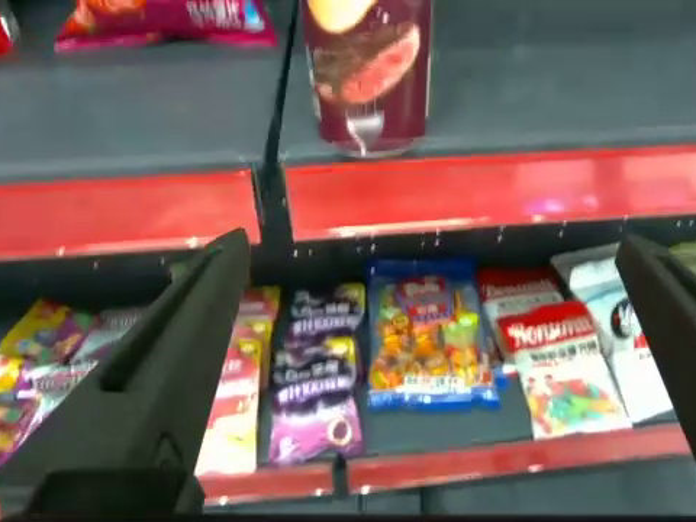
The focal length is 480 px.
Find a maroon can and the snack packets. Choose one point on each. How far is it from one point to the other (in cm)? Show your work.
Maroon can: pixel (366, 73), depth ≈ 22.8 cm
Snack packets: pixel (416, 348), depth ≈ 61.6 cm
Difference in the image plane ≈ 20.1 cm
Depth difference = 61.6 − 22.8 = 38.8 cm
Straight-line distance = √(difference in the image plane² + depth difference²) = √(20.1² + 38.8²) = 43.7 cm
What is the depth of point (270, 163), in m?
0.266
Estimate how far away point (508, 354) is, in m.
0.624
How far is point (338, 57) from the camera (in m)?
0.227
